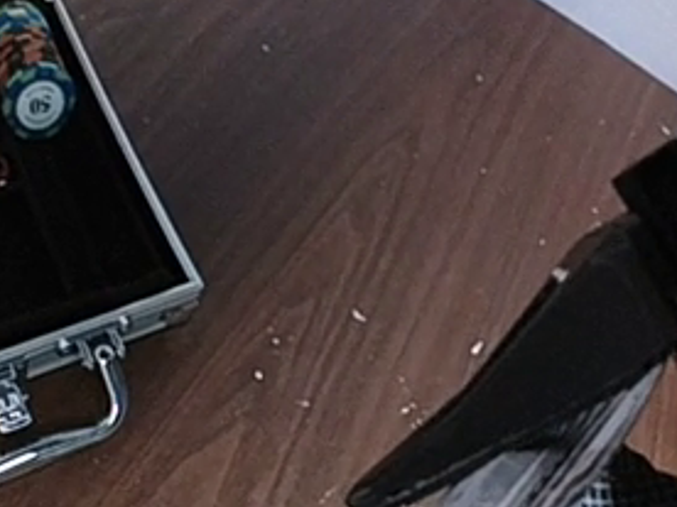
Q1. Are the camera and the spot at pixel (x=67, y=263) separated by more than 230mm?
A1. Yes

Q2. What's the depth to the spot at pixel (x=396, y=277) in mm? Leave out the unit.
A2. 451

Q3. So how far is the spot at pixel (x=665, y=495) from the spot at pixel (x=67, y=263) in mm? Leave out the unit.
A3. 293

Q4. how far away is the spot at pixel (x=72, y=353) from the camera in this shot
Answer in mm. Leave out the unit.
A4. 342

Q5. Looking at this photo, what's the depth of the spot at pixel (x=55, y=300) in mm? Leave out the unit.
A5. 361

